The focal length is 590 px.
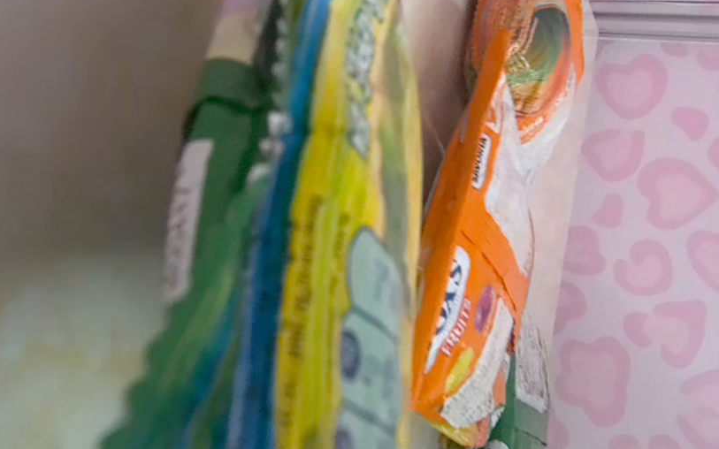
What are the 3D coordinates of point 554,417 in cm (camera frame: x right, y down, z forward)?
(22.1, 20.0, 71.7)

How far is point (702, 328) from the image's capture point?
0.648 metres

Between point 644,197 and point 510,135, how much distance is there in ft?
1.627

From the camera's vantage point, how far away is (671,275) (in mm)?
659

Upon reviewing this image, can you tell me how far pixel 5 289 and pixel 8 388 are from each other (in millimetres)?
16

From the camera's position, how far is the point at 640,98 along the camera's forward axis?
66.5cm

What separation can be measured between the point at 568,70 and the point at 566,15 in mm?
26

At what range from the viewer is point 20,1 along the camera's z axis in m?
0.089

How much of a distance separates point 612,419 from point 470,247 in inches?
22.17

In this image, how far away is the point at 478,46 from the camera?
0.827 ft

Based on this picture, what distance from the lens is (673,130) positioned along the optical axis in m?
0.652

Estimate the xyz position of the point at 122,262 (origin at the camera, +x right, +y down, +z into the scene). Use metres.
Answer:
(-0.047, 0.006, 0.119)

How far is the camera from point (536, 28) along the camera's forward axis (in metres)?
0.254

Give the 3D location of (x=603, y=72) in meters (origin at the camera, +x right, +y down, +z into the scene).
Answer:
(0.283, -0.168, 0.682)

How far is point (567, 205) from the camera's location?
0.618 meters

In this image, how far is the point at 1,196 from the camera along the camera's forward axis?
3.70 inches
